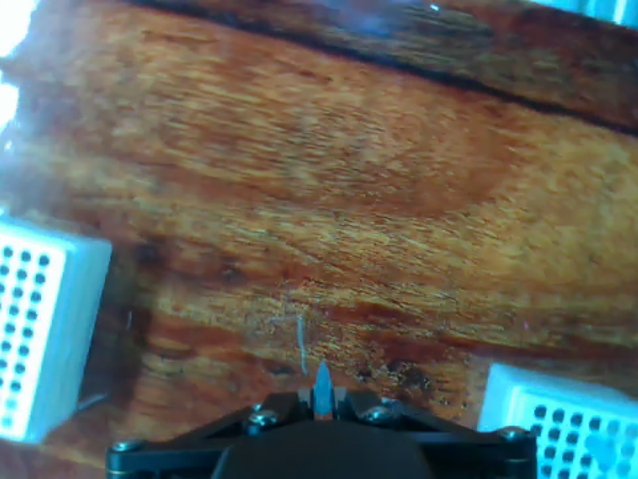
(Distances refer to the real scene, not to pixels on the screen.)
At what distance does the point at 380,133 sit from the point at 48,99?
0.711 feet

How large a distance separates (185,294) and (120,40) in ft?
0.556

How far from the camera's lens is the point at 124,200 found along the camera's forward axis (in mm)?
396

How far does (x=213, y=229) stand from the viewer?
394 mm

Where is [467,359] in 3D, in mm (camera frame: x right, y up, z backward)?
(97, -79, -392)

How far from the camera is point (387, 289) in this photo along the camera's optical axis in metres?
0.392

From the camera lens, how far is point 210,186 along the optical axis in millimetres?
393

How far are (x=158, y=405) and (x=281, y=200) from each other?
15.8 centimetres

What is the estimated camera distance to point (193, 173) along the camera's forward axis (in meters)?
0.393

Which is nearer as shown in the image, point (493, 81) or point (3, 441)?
point (493, 81)

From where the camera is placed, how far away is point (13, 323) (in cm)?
34.3

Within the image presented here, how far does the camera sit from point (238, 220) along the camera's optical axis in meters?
0.394

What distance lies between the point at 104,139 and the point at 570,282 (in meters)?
0.317

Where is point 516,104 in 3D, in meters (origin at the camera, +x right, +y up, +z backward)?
(0.127, 0.087, -0.383)

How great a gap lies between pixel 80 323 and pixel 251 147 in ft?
0.507

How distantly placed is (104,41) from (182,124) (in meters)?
0.073

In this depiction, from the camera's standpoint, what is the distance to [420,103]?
0.385m

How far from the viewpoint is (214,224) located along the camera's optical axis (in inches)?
15.52

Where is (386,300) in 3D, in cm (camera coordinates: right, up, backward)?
(4.4, -4.0, -39.2)
